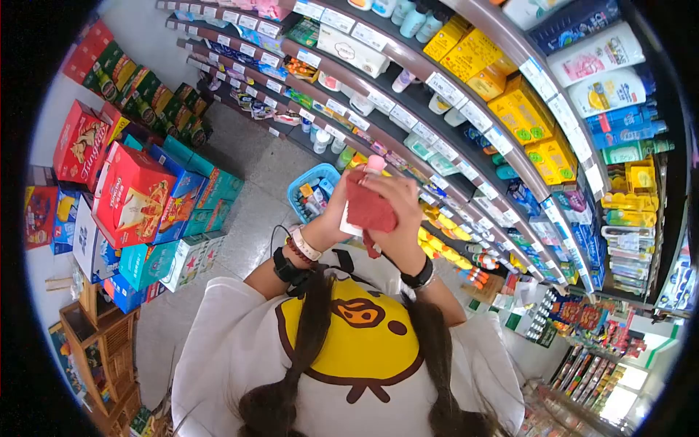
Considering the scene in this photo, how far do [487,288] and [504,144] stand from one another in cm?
140.9

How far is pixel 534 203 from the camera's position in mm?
671

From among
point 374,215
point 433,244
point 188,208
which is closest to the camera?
point 374,215

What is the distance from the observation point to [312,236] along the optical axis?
0.341 m

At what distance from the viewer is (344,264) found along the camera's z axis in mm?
503

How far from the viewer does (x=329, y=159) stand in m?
1.368

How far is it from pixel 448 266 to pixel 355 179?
1704 mm

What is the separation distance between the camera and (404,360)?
0.205 m

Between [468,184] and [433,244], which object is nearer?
[468,184]

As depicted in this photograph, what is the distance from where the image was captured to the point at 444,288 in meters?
0.394

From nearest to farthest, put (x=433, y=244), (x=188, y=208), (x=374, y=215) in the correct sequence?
(x=374, y=215) < (x=188, y=208) < (x=433, y=244)

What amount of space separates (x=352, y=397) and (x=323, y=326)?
0.323ft

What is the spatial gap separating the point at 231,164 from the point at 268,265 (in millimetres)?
1269

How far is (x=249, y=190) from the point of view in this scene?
4.418 ft

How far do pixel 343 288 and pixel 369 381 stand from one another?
0.184 metres

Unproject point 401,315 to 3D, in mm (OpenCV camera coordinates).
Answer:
(48, 130, 279)

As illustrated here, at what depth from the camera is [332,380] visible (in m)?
0.168

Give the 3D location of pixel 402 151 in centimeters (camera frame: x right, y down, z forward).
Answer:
(14.5, -26.2, 84.1)

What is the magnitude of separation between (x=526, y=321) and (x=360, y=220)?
163.2 centimetres

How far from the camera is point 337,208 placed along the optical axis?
1.083 ft

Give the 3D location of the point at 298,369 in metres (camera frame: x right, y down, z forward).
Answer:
(-0.064, 0.146, 0.175)
